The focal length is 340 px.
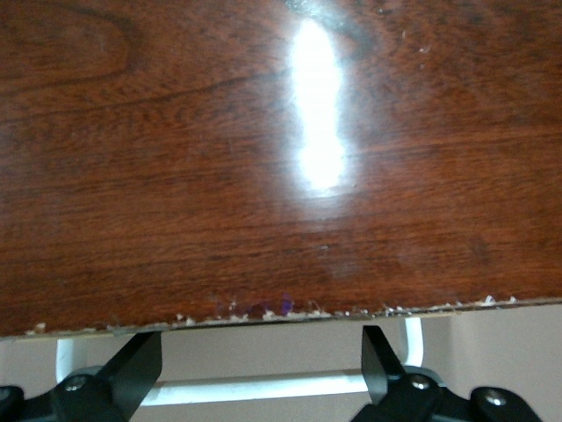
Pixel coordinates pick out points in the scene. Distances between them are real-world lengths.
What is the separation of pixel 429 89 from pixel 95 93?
12.4 centimetres

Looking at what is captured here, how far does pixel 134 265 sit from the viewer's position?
0.354ft

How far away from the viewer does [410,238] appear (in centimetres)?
11.1

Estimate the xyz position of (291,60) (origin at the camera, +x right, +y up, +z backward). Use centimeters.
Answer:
(0.3, 5.9, -12.8)

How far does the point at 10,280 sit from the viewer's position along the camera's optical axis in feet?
0.348

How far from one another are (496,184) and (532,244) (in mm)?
23

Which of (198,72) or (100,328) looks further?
(198,72)

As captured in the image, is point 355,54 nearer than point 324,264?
No

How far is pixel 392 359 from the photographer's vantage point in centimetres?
12.1

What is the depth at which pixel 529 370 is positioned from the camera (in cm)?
29.9

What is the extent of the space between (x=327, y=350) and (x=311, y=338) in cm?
1.7

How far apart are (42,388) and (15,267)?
0.834 feet

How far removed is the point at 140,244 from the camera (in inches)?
4.32

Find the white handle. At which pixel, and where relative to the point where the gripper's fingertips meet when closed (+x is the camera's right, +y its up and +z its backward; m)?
(263,388), offset (0.001, -0.015, 0.013)

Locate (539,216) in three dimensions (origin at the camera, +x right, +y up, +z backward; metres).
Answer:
(0.087, -0.001, -0.114)

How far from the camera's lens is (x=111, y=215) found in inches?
4.41

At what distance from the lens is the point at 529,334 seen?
0.307 metres
